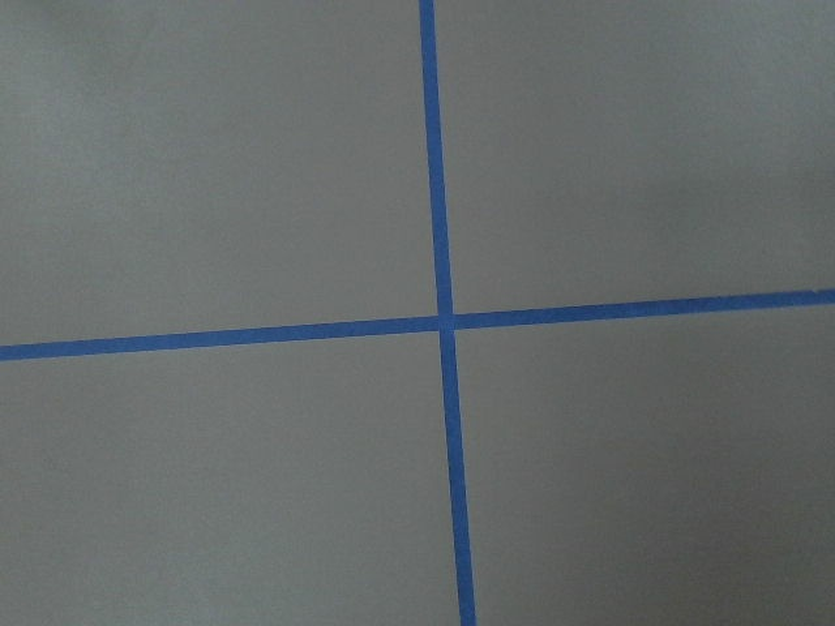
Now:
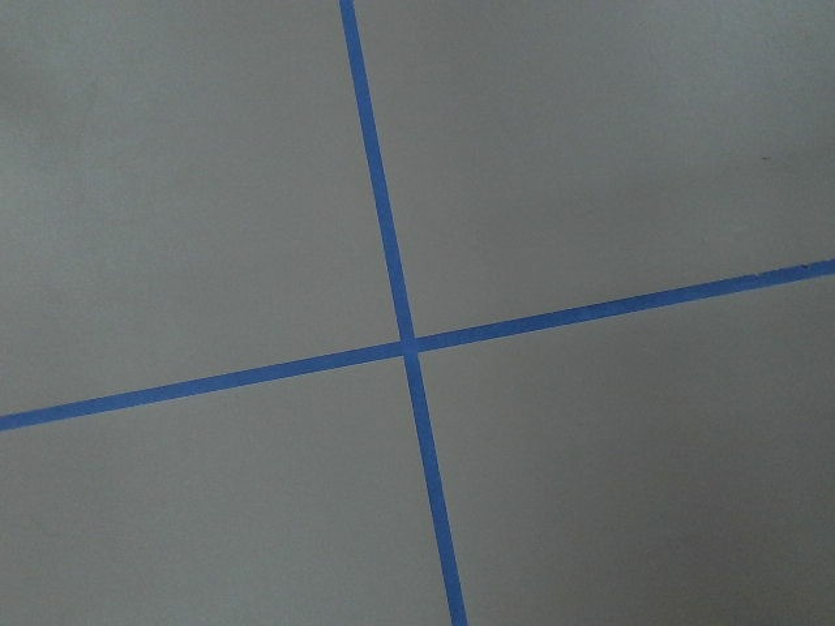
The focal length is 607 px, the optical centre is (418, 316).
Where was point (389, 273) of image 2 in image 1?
[434, 244]
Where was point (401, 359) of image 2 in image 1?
[436, 334]
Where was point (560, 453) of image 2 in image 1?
[588, 449]
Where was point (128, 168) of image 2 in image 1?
[177, 105]
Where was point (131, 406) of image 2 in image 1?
[154, 349]
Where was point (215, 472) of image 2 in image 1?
[234, 427]
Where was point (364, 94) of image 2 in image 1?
[430, 56]
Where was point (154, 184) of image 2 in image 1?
[202, 124]
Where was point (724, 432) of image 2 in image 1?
[760, 448]
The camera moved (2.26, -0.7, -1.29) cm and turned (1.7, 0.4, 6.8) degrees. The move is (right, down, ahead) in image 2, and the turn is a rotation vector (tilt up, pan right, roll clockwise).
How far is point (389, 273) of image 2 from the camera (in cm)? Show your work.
In image 1: (434, 244)
Lens distortion: small
Corrected for the turn = (434, 244) rotated by (-1.7, -0.4, -6.8) degrees = (422, 261)
Disparity in x = 422 − 389 = 33 px
Pixels from centre = 422 − 418 = 4 px
Depth = (focal length × move right − pixels from centre × move ahead) ÷ disparity = (607 × 2.26 − 4 × (-1.29)) ÷ 33 = (1371.82 − (-5.16)) ÷ 33 = 1376.98 ÷ 33 = 41.7 cm
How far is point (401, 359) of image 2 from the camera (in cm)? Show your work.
In image 1: (436, 334)
Lens distortion: small
Corrected for the turn = (436, 334) rotated by (-1.7, -0.4, -6.8) degrees = (435, 350)
Disparity in x = 435 − 401 = 34 px
Pixels from centre = 435 − 418 = 17 px
Depth = (focal length × move right − pixels from centre × move ahead) ÷ disparity = (607 × 2.26 − 17 × (-1.29)) ÷ 34 = (1371.82 − (-21.93)) ÷ 34 = 1393.75 ÷ 34 = 41.0 cm
